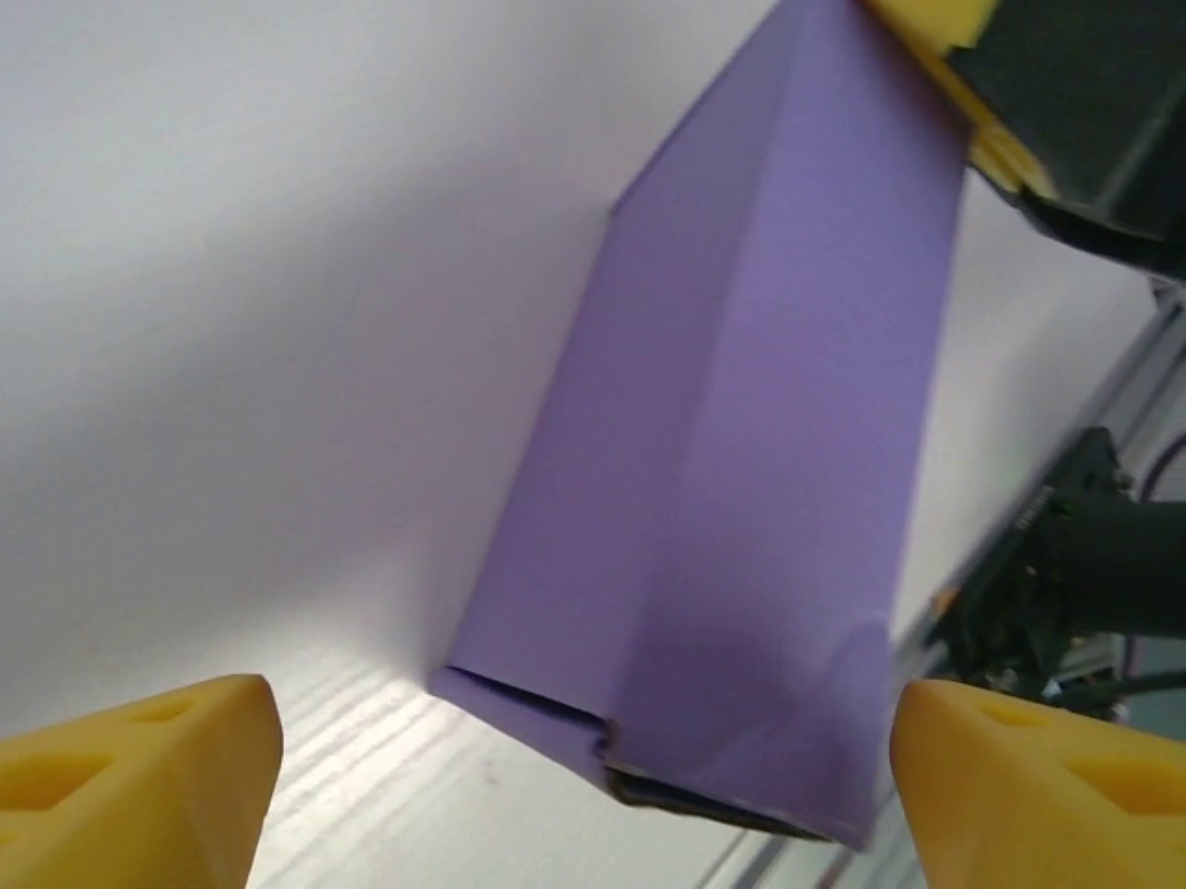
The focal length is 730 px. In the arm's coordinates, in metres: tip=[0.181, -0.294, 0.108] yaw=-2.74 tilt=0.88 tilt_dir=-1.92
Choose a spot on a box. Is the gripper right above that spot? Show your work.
Box: pixel (742, 463)
Going straight down, the gripper lands at: (602, 713)
Gap right in the picture ≈ 0.019 m
Gap up in the picture ≈ 0.033 m
Picture right, in the arm's axes = (cos(yaw), sin(yaw)) = (cos(-2.74), sin(-2.74)) = (-0.920, -0.391)
Picture up, in the arm's axes = (-sin(yaw), cos(yaw)) = (0.391, -0.920)
Move = gap right * picture right + gap up * picture up = 0.019 * (-0.920, -0.391) + 0.033 * (0.391, -0.920) = (-0.005, -0.038) m
Goal = tip + move = (0.181, -0.294) + (-0.005, -0.038) = (0.176, -0.332) m
Distance to move = sqrt((-0.005)^2 + (-0.038)^2) = 0.038 m
Lined up (within 0.02 m)? 0.038 >= 0.02, so no
